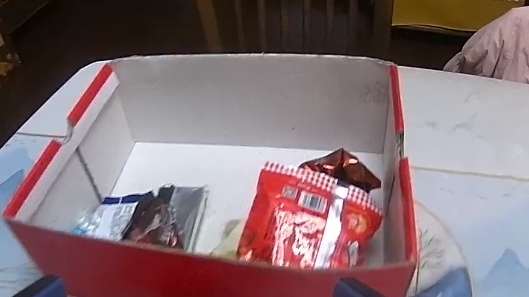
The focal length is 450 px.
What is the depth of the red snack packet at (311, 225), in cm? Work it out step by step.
Physical size: about 9.0 cm
Edge pixels: (251, 207), (367, 242)
Size in pixels = sqrt((367 - 251)^2 + (242 - 207)^2) = 121 px
Depth = focal length * physical size / size in pixels = 450 * 9.0 / 121 = 33.5 cm
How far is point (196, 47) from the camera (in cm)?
222.0
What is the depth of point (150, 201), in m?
0.349
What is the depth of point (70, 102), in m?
0.614
